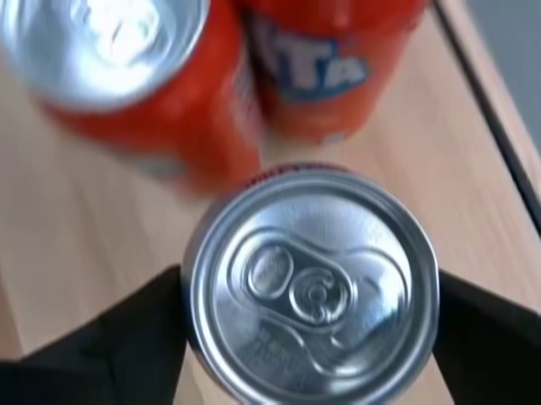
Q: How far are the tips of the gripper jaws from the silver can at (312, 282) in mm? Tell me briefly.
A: The distance from the fingertips to the silver can at (312, 282) is 22 mm.
